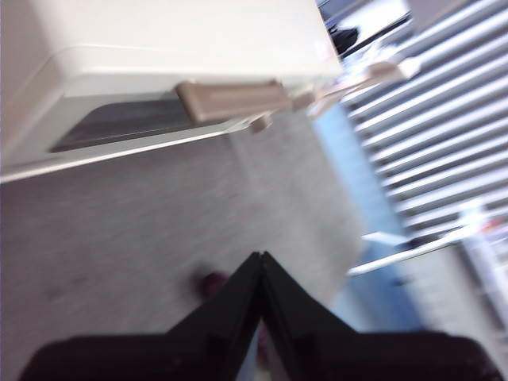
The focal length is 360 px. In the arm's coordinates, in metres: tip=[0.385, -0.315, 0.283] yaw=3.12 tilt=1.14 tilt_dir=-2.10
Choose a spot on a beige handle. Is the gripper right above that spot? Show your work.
Beige handle: pixel (234, 98)
Going straight down, the gripper lands at: (13, 354)
Offset right in the picture ~ 0.039 m
Offset up in the picture ~ 0.163 m
Picture right, in the arm's axes = (cos(yaw), sin(yaw)) = (cos(3.12), sin(3.12)) = (-1.000, 0.022)
Picture up, in the arm's axes = (-sin(yaw), cos(yaw)) = (-0.022, -1.000)
Move = offset right * picture right + offset up * picture up = 0.039 * (-1.000, 0.022) + 0.163 * (-0.022, -1.000) = (-0.043, -0.162) m
Goal = tip + move = (0.385, -0.315) + (-0.043, -0.162) = (0.342, -0.477) m
Length of the move = sqrt((-0.043)**2 + (-0.162)**2) = 0.168 m
Lined up (within 0.02 m)? 0.168 >= 0.02, so no
